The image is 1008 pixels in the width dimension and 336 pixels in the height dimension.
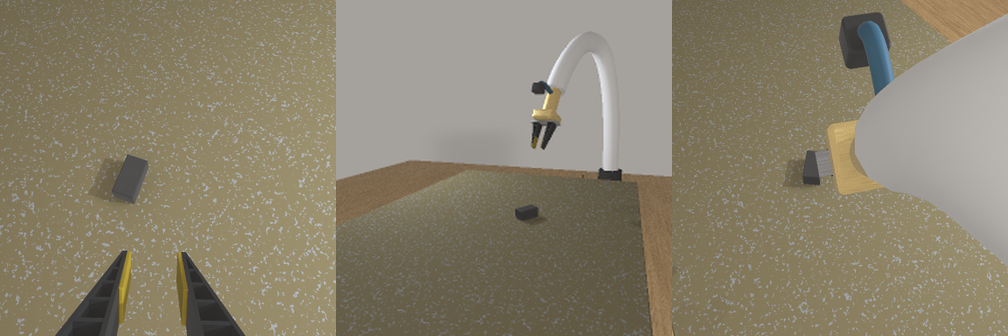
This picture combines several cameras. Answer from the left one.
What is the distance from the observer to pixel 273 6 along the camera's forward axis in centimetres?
47.2

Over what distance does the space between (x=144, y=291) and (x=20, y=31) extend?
1.525ft

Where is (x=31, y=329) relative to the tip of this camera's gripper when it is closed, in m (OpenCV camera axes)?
(-0.138, 0.119, 0.125)

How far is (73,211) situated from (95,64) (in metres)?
0.242

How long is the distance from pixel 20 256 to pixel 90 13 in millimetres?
418

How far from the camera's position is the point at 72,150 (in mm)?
345

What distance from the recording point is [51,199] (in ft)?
1.043

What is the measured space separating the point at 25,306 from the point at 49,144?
201 millimetres

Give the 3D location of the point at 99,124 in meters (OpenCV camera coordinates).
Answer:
(-0.100, -0.064, 0.363)

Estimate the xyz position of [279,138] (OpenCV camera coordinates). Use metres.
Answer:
(0.158, -0.042, 0.366)

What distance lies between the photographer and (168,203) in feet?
1.060

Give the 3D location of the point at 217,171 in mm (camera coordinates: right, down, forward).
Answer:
(66, 4, 343)

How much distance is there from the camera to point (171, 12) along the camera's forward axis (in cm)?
45.7

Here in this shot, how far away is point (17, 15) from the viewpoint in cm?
44.2

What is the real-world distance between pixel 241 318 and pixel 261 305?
0.026 m

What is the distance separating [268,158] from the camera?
1.160 ft

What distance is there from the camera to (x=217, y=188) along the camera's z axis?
0.333m

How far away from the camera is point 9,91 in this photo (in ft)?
1.245

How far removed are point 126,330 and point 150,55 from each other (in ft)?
1.282
